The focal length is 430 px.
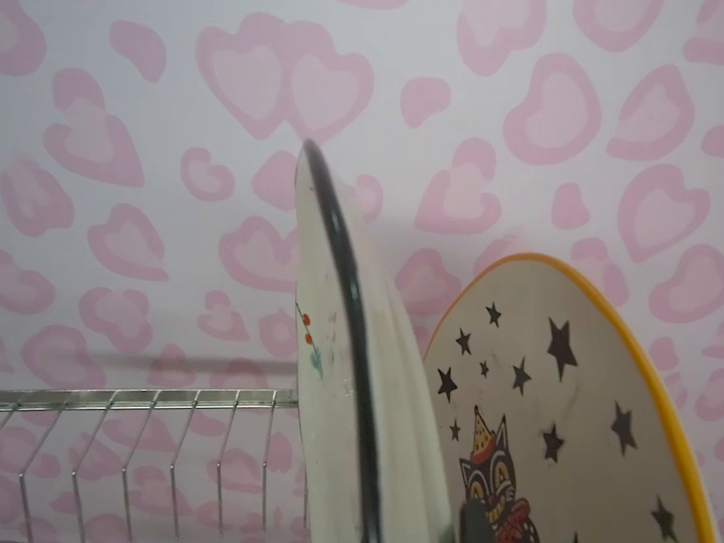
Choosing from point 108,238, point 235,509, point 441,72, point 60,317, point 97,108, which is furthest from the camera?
point 235,509

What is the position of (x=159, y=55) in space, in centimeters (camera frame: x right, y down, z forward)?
(-13.5, -13.8, 32.4)

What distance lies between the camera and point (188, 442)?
0.47 metres

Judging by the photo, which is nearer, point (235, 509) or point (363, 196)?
point (363, 196)

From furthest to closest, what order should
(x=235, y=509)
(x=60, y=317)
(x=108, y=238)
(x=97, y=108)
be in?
(x=235, y=509) → (x=60, y=317) → (x=108, y=238) → (x=97, y=108)

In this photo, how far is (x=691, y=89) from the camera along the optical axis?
28.5 centimetres

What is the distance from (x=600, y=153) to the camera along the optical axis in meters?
0.31

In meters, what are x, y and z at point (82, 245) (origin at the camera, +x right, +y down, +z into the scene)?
(-0.222, -0.019, 0.388)

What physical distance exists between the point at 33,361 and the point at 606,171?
1.723 ft

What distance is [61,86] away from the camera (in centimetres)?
33.9

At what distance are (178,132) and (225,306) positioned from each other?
0.14 meters

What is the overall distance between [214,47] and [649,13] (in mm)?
297

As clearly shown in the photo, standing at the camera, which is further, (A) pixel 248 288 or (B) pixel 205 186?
(A) pixel 248 288

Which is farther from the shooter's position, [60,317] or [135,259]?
[60,317]

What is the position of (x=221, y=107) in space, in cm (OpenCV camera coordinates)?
(-9.8, -11.0, 33.3)

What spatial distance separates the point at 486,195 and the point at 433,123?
67 mm

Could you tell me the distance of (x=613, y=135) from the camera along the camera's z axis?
30.5 cm

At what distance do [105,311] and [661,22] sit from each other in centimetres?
48.5

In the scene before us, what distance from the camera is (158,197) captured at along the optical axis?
366 millimetres

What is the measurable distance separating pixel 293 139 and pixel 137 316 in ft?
0.69

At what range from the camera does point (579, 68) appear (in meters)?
0.29

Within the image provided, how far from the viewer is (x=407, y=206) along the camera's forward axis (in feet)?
1.14

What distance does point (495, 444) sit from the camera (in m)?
0.20
